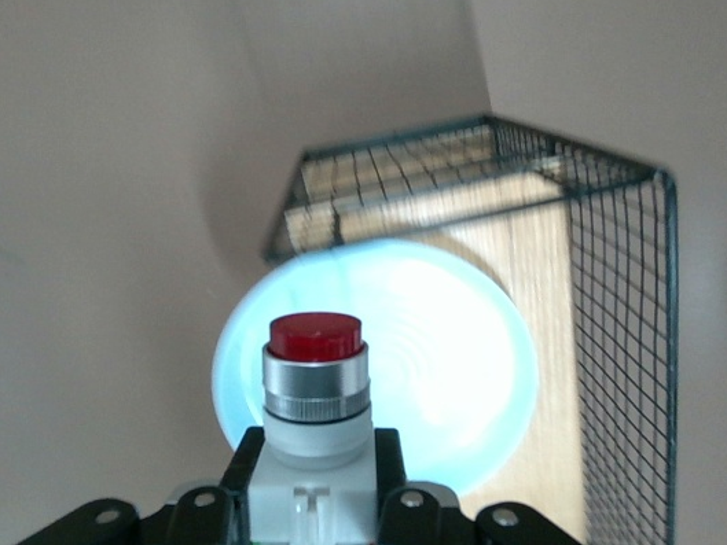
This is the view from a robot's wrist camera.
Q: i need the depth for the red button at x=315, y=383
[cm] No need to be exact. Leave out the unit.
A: 13
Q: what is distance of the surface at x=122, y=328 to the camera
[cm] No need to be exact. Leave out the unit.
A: 48
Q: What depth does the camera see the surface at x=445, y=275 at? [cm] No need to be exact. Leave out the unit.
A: 29
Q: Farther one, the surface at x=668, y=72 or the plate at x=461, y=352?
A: surface at x=668, y=72
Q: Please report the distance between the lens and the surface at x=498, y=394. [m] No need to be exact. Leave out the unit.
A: 0.33
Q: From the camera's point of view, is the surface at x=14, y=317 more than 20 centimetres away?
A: yes
